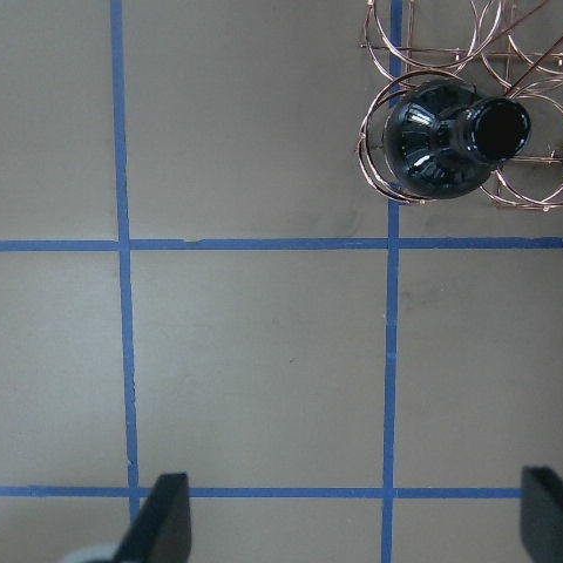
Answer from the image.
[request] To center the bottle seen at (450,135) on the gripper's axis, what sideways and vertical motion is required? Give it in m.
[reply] It's 0.060 meters to the right and 0.123 meters up in the gripper's frame.
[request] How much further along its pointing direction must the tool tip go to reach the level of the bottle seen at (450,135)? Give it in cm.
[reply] 13.2 centimeters forward.
